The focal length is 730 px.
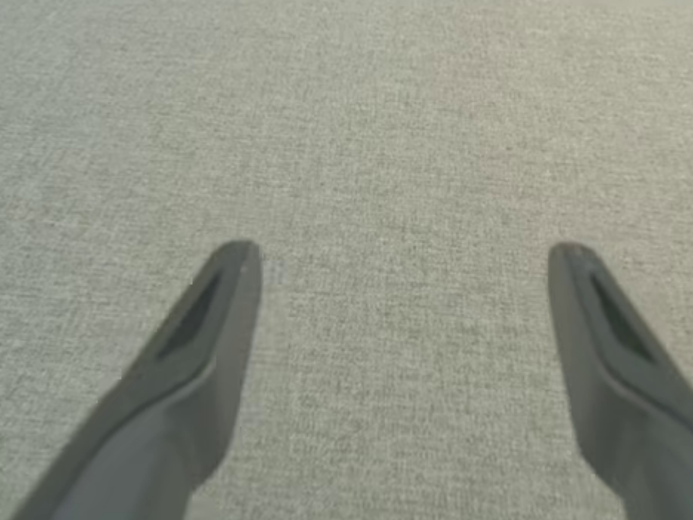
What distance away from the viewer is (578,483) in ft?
0.543

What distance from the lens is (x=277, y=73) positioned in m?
0.277

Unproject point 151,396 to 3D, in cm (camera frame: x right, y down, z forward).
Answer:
(-2.1, 1.5, 8.1)

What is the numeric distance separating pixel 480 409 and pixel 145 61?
7.48 inches

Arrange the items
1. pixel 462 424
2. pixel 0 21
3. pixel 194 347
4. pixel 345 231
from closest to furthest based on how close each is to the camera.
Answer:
pixel 194 347
pixel 462 424
pixel 345 231
pixel 0 21

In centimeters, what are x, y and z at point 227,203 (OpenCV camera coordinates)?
(-3.6, -1.7, 22.4)

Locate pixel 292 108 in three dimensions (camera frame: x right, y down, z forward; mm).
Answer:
(-19, -54, 261)

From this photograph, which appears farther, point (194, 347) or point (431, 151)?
point (431, 151)

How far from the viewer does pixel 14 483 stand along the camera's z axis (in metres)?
0.163

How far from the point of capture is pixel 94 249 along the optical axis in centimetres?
21.0

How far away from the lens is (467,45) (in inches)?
11.83

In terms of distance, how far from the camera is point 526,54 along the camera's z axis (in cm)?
29.7

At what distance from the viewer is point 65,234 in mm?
214

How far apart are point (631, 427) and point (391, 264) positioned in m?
0.129

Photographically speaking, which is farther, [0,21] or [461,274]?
[0,21]

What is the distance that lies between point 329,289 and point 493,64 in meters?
0.139

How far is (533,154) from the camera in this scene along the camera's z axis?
0.804 ft

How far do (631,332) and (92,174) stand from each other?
0.189 metres

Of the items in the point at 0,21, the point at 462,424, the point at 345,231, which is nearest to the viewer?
the point at 462,424

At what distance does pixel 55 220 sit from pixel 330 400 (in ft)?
0.337

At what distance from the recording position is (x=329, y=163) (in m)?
0.239

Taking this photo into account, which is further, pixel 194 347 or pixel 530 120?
pixel 530 120

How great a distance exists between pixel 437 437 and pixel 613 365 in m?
0.093
